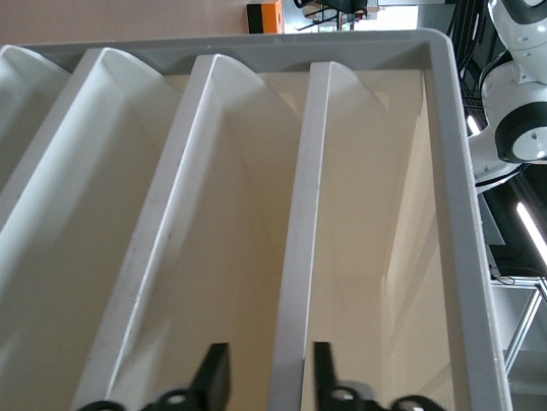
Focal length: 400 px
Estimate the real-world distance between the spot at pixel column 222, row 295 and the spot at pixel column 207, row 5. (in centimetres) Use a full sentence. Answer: The actual distance between the spot at pixel column 222, row 295 and the spot at pixel column 207, row 5 is close to 55.7cm.
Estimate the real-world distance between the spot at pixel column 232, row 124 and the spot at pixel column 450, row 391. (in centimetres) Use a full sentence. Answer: The actual distance between the spot at pixel column 232, row 124 and the spot at pixel column 450, row 391 is close to 19.3cm.
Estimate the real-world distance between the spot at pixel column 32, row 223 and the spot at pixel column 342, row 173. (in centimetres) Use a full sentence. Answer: The actual distance between the spot at pixel column 32, row 223 and the spot at pixel column 342, row 173 is close to 19.3cm.
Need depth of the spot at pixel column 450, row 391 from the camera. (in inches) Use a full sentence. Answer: Seen from the camera, the spot at pixel column 450, row 391 lies at a depth of 5.1in.
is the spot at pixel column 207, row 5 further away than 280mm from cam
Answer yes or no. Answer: yes
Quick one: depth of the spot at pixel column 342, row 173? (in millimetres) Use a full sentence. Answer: From where the picture was taken, the spot at pixel column 342, row 173 is about 288mm away.
